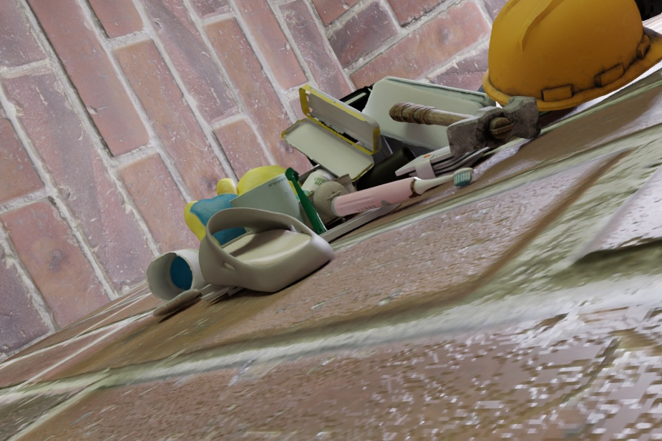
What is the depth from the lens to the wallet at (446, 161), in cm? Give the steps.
Edges: (399, 176), (484, 147)
Real span across the view ≈ 11.6 cm
Span in the image = √((484 − 399)² + (176 − 147)²) = 90 px
Focal length ≈ 660 px
Distance from the camera = focal length × real span ÷ span in the image = 660 × 11.6 ÷ 90 = 85.1 cm
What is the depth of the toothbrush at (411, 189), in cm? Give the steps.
Edges: (332, 208), (472, 172)
Real span across the view ≈ 16.7 cm
Span in the image = √((472 − 332)² + (208 − 172)²) = 145 px
Distance from the camera = focal length × real span ÷ span in the image = 660 × 16.7 ÷ 145 = 76.0 cm
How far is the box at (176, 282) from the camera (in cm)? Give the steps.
Edges: (167, 252), (182, 308)
Real span across the view ≈ 8.5 cm
Span in the image = √((182 − 167)² + (308 − 252)²) = 58 px
Distance from the camera = focal length × real span ÷ span in the image = 660 × 8.5 ÷ 58 = 96.7 cm
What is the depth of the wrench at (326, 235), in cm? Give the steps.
Edges: (204, 298), (399, 205)
Real span across the view ≈ 27.1 cm
Span in the image = √((399 − 204)² + (298 − 205)²) = 216 px
Distance from the camera = focal length × real span ÷ span in the image = 660 × 27.1 ÷ 216 = 82.8 cm
